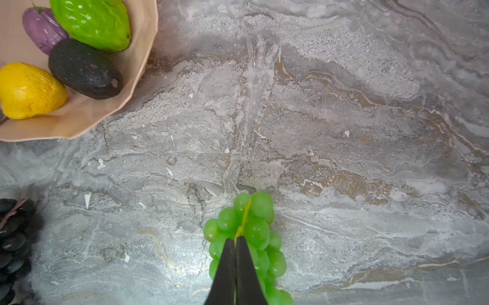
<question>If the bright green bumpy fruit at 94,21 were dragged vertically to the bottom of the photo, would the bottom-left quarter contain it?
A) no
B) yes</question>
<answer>B) yes</answer>
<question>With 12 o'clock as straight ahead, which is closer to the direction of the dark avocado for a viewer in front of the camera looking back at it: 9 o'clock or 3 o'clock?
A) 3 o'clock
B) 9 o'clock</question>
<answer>A) 3 o'clock</answer>
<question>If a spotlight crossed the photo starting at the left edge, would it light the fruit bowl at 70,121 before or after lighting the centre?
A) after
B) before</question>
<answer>B) before</answer>
